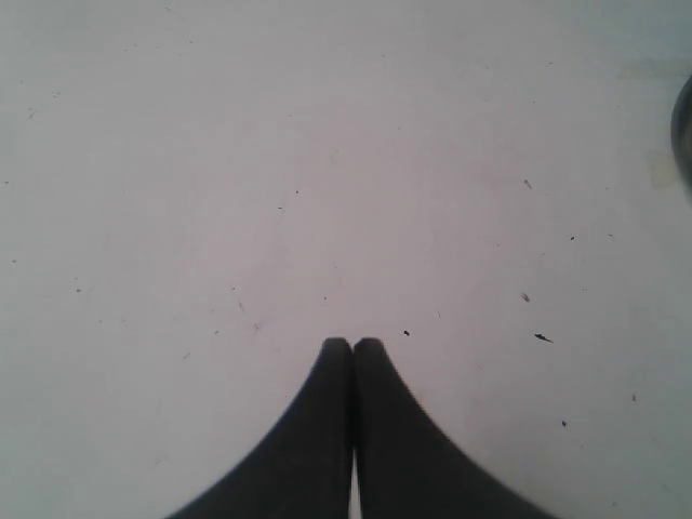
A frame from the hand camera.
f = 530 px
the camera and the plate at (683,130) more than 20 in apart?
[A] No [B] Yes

A

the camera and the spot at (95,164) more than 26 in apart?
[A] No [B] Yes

A

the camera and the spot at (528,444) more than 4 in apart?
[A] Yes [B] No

A

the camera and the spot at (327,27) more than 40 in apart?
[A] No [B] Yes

A

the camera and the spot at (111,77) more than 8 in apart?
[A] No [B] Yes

B

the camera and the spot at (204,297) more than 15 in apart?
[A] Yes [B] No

B

